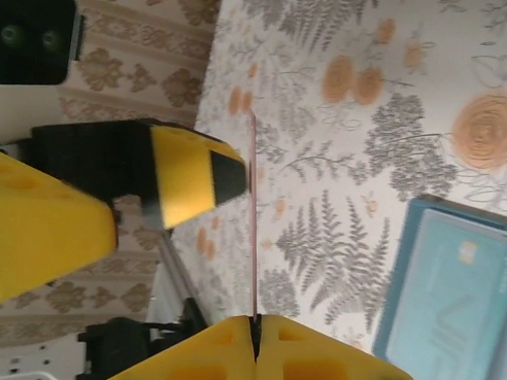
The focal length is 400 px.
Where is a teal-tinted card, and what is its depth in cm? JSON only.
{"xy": [464, 269], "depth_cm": 20.4}
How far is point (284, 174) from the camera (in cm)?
39.3
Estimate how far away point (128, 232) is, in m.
0.752
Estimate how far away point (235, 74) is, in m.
0.538
